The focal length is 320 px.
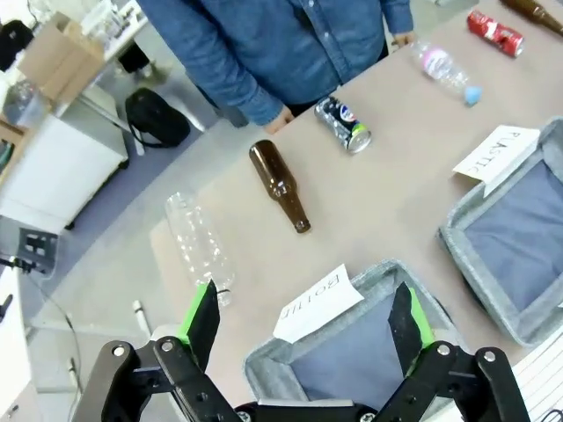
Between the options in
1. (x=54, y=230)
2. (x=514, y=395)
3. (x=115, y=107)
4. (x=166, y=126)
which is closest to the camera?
(x=514, y=395)

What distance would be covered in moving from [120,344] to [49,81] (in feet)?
6.59

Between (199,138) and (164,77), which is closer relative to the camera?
(199,138)

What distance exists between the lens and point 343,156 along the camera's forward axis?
1.848 feet

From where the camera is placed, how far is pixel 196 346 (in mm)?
109

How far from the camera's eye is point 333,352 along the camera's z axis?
1.521 ft

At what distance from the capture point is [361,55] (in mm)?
635

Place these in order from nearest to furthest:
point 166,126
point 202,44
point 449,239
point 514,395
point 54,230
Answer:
point 514,395 < point 449,239 < point 202,44 < point 166,126 < point 54,230

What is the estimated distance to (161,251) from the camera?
0.67 metres

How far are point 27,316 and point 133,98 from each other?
2.55m

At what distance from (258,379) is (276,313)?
0.12 meters

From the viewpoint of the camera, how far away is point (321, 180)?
56.6 centimetres

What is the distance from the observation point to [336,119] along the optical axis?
1.781 ft

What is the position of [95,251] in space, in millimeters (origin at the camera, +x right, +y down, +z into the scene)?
(-1459, 276, 2195)

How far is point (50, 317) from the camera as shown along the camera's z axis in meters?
2.26

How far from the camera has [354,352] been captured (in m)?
0.45

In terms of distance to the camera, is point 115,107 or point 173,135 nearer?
point 173,135

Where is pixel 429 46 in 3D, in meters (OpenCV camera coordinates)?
(0.311, -0.357, 0.556)

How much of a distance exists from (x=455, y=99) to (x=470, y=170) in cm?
18.9

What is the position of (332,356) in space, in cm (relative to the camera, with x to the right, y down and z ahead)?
(8.0, 22.1, 46.3)

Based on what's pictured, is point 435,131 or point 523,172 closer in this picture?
point 523,172

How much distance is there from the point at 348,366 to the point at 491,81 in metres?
0.57

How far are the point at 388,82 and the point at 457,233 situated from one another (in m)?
0.33
